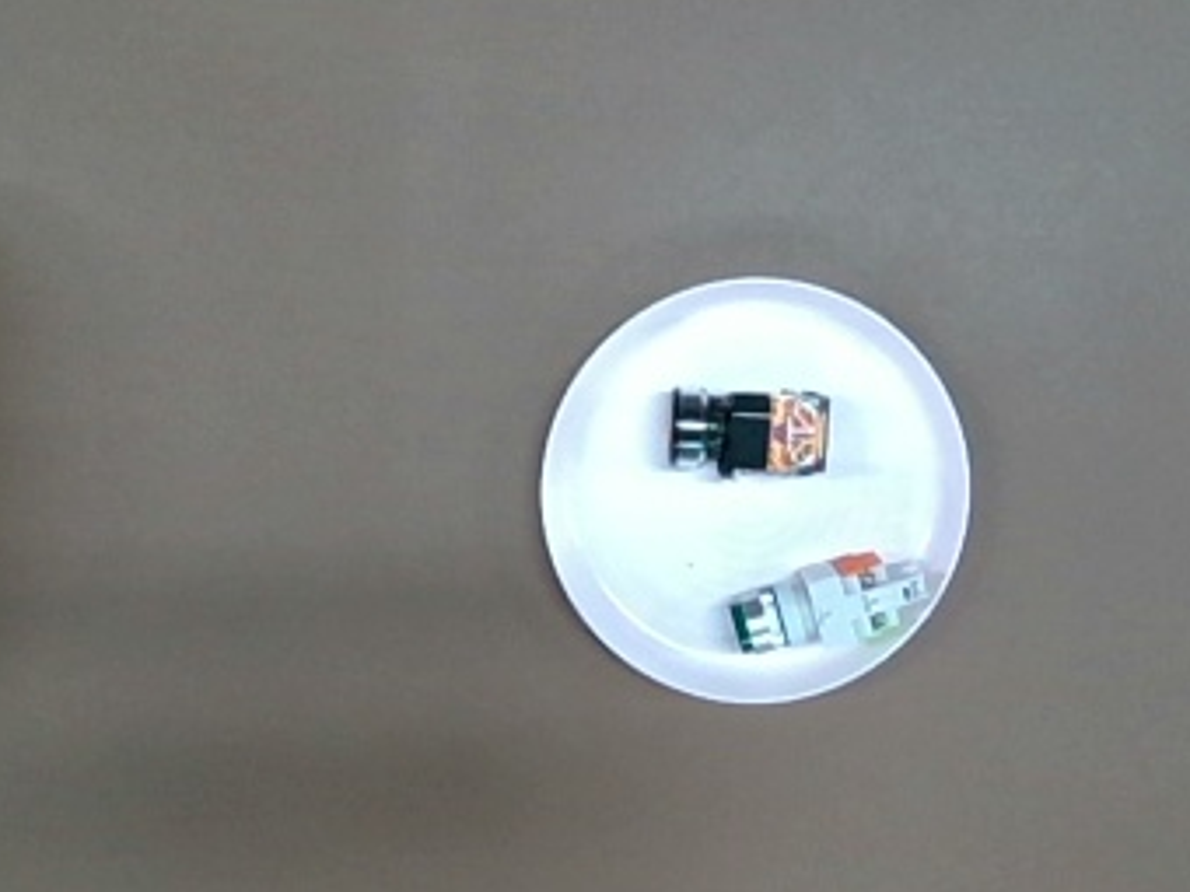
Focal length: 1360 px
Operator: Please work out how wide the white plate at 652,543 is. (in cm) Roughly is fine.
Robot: About 18 centimetres
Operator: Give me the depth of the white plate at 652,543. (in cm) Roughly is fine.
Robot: About 60 centimetres
